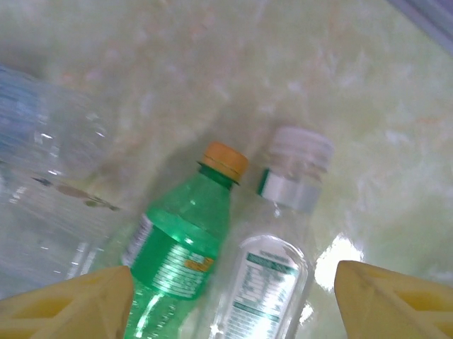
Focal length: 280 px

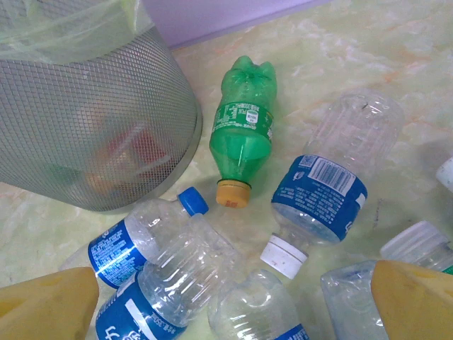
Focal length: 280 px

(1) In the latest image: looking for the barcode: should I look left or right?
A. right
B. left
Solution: A. right
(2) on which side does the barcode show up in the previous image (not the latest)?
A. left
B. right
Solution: A. left
